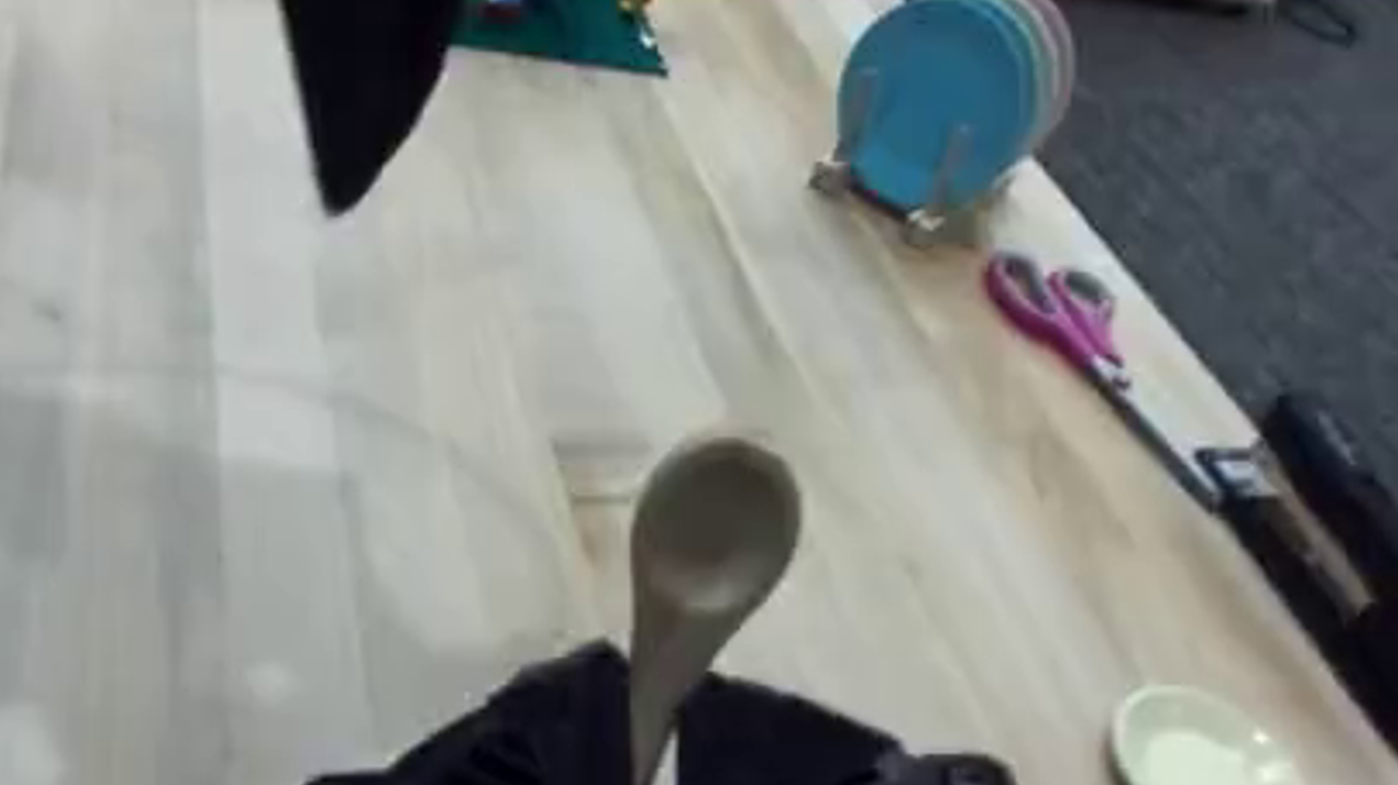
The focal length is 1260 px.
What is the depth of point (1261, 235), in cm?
293.4
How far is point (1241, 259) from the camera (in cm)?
282.3
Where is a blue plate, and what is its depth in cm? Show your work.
Location: (948, 56)
Opposite edges: (837, 108), (1036, 92)
Apparent span = sqrt((1036 - 837)**2 + (108 - 92)**2) = 200 px
Actual span ~ 11.6 cm
Depth = focal length * actual span / apparent span = 1260 * 11.6 / 200 = 73.1 cm
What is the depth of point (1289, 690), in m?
0.552
